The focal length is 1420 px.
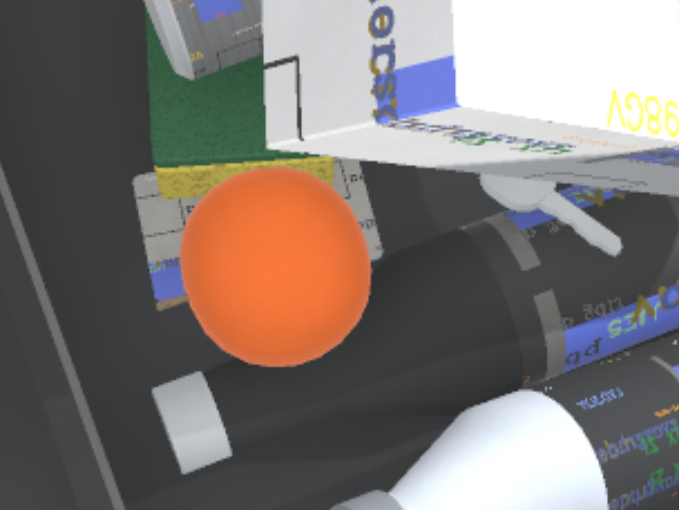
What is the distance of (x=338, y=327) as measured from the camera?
0.44 meters

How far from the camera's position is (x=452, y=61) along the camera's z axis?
28.6 centimetres

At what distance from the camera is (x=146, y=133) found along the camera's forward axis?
556 mm

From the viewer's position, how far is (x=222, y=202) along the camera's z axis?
43.4cm

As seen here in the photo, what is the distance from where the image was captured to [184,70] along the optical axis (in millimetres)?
497

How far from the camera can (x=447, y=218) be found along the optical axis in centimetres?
54.2

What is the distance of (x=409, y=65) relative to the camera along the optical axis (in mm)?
295

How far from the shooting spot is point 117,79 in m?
0.57
